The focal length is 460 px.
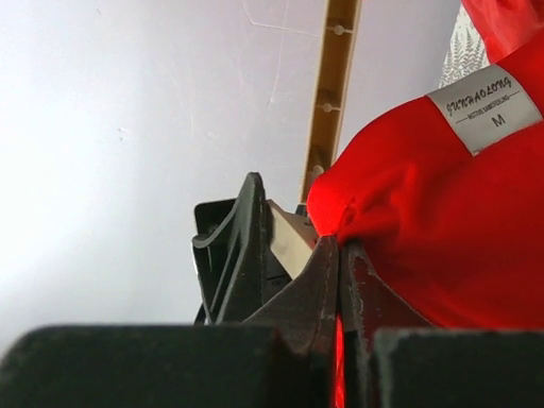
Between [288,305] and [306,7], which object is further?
[306,7]

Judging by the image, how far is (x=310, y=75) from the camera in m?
0.626

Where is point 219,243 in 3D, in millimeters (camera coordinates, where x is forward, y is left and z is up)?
(264, 28, -22)

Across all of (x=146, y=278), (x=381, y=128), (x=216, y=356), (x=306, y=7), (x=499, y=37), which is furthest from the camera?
(x=146, y=278)

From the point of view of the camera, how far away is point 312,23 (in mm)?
602

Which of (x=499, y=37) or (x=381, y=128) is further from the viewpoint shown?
(x=499, y=37)

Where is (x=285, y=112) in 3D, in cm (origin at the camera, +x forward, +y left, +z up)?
(64.9, -2.0, 12.9)

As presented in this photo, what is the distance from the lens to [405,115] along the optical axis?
16.6 centimetres

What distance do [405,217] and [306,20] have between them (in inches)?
20.67

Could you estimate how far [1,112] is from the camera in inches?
26.16

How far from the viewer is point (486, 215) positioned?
139 millimetres

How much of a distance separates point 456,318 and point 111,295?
28.31 inches

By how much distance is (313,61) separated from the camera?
618 millimetres

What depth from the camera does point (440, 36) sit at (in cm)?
59.6

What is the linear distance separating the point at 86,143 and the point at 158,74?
143 mm

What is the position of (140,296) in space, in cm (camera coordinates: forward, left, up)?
(77.4, 20.3, -14.7)

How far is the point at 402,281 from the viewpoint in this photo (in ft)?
0.443

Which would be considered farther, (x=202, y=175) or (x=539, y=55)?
(x=202, y=175)

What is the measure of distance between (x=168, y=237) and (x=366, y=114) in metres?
0.350

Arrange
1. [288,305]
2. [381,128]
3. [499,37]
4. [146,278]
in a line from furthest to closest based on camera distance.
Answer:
[146,278] > [499,37] > [381,128] > [288,305]

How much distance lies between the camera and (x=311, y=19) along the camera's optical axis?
0.600 m

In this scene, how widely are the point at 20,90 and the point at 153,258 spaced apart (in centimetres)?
29.0

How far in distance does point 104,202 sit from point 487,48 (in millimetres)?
555
